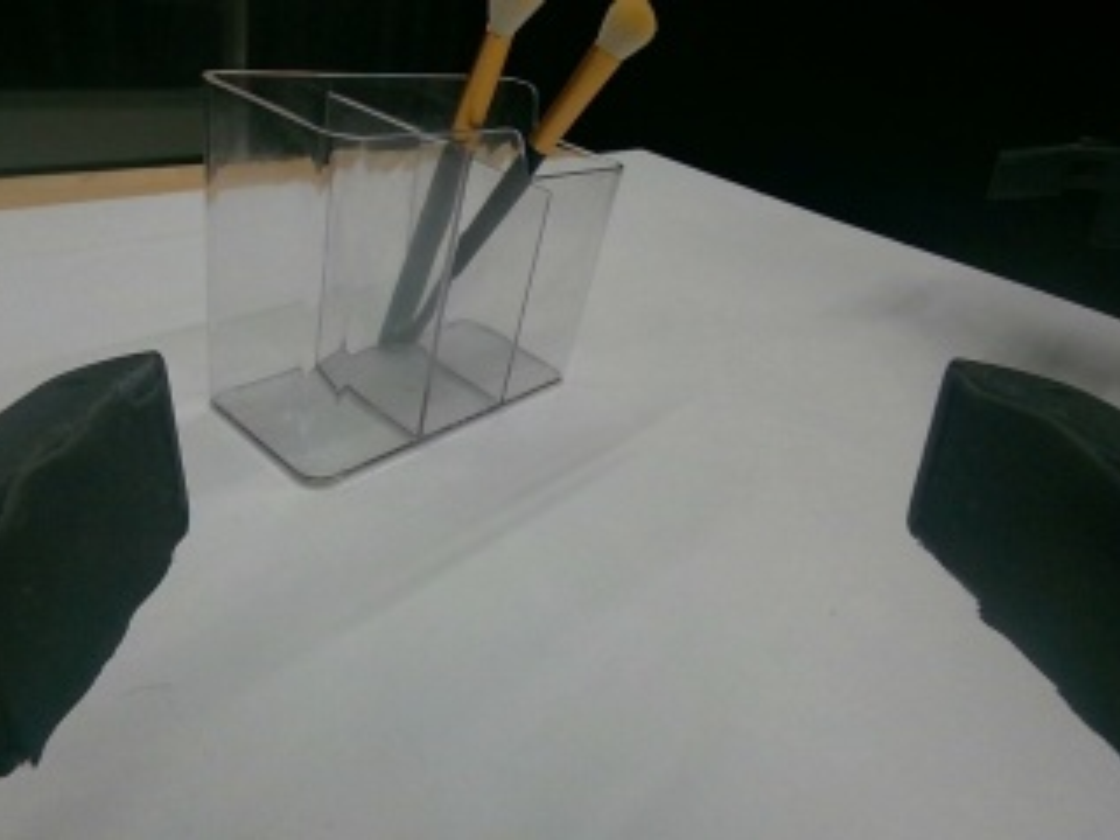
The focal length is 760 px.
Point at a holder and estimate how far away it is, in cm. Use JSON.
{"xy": [393, 323], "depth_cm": 21.1}
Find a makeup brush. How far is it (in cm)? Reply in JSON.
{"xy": [470, 124], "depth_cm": 19.7}
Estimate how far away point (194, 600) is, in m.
0.180
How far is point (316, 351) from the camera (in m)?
0.200
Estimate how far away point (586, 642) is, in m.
0.191
